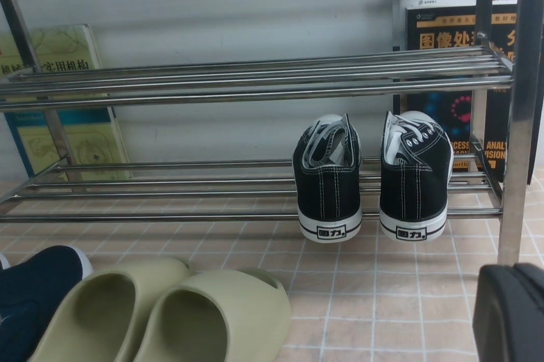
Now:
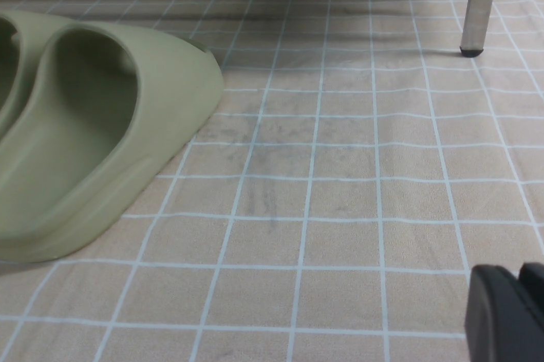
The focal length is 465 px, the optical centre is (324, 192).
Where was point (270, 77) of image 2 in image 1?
[329, 303]
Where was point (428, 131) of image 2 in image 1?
out of view
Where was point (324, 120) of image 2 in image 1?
[378, 354]
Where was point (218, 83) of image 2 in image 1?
[287, 315]
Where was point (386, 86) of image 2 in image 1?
[432, 316]
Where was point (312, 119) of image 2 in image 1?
[368, 353]
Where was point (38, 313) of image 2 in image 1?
out of view
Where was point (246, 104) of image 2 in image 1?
[310, 334]
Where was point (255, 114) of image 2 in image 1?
[317, 346]
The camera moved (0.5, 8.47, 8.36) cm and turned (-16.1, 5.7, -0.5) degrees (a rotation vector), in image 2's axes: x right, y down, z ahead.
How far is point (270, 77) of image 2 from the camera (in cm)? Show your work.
In image 1: (329, 303)
Lens distortion: small
Corrected for the turn = (329, 303) rotated by (16.1, -5.7, 0.5) degrees = (282, 170)
Parallax in y = 170 - 77 = 93 px
Pixels from centre = 170 - 192 = -22 px
Depth = (focal length * move down - pixels from centre * move ahead) / parallax = (465 * 8.47 - (-22) * 8.36) / 93 = (3938.55 - (-183.92)) / 93 = 4122.47 / 93 = 44.3 cm
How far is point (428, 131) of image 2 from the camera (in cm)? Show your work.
In image 1: out of view, so can't triangulate
Depth ≈ 37.0 cm
